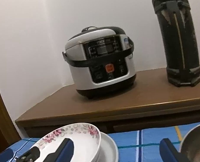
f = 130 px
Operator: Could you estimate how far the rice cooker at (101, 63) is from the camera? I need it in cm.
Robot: 35.5 cm
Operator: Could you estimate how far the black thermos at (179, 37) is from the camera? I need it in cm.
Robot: 27.5 cm
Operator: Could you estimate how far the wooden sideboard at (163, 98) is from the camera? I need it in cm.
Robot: 28.1 cm
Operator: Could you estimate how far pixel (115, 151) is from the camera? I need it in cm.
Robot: 20.8 cm
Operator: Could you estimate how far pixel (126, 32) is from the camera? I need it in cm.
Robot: 62.7 cm
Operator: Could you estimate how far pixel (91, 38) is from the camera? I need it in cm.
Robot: 34.5 cm
